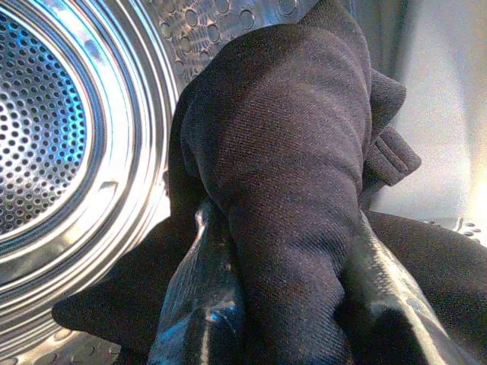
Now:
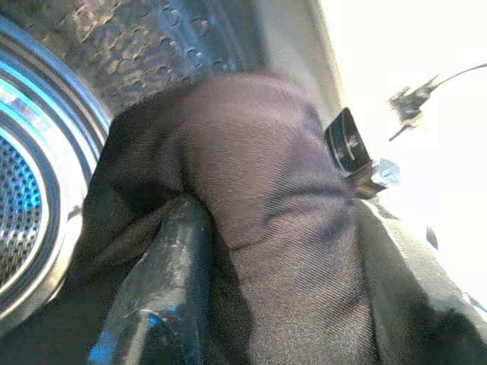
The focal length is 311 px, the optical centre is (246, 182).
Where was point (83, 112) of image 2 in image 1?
[156, 86]
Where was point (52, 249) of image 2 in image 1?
[73, 211]
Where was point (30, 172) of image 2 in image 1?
[83, 127]
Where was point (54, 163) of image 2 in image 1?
[109, 126]
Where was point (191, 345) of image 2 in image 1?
on the gripper
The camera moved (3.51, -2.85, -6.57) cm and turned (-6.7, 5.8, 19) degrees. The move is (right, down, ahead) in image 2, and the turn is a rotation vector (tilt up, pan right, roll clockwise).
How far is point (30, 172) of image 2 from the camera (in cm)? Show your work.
Same point in image 1: (83, 127)
Lens distortion: small
Corrected for the turn = (83, 127) rotated by (6.7, -5.8, -19) degrees = (21, 151)
Parallax in y = 151 - 172 = -21 px
Pixels from centre = 151 - 182 = -31 px
Depth = (focal length * move down - pixels from centre * move ahead) / parallax = (311 * (-2.85) - (-31) * (-6.57)) / (-21) = (-886.35 - 203.67) / (-21) = -1090.02 / (-21) = 51.9 cm
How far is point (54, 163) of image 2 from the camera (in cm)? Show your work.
Same point in image 1: (109, 126)
Lens distortion: small
Corrected for the turn = (109, 126) rotated by (6.7, -5.8, -19) degrees = (49, 141)
Parallax in y = 141 - 163 = -22 px
Pixels from centre = 141 - 182 = -41 px
Depth = (focal length * move down - pixels from centre * move ahead) / parallax = (311 * (-2.85) - (-41) * (-6.57)) / (-22) = (-886.35 - 269.37) / (-22) = -1155.72 / (-22) = 52.5 cm
